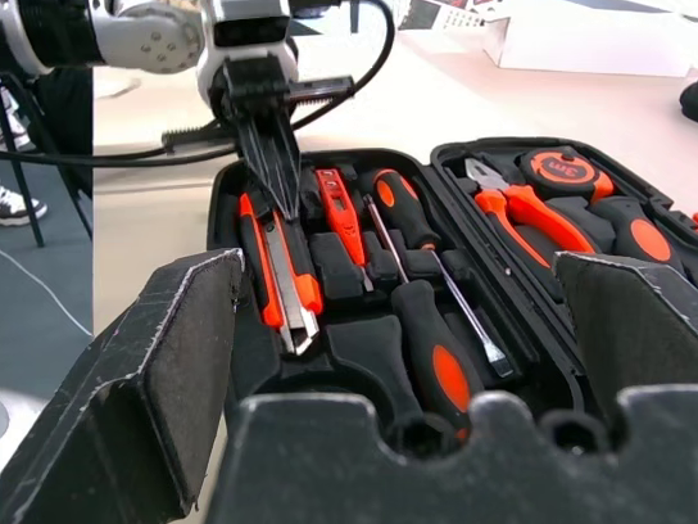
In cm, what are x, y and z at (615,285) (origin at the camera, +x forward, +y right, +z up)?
(7.8, 4.2, -0.4)

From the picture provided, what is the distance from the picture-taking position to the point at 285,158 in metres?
0.30

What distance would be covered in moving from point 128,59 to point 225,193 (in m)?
0.12

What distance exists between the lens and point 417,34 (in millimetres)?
768

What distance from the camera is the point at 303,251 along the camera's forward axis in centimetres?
27.3

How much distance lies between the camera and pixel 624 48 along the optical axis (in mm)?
637

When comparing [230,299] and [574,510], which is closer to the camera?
[574,510]

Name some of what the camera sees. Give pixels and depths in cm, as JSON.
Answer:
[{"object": "utility knife", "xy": [290, 292], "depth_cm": 25.1}]

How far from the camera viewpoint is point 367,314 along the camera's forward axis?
0.26m

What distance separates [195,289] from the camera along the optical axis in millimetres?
76

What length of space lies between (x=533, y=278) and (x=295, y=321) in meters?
0.12

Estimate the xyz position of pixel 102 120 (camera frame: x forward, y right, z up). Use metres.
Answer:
(0.464, -0.224, 0.130)

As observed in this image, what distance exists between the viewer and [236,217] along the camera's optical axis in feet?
0.98

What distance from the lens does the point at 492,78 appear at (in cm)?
61.0

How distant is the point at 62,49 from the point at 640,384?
376 millimetres

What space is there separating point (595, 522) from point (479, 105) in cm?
54.4

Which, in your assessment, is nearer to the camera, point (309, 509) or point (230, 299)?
point (309, 509)

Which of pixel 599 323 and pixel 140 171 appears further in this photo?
pixel 140 171
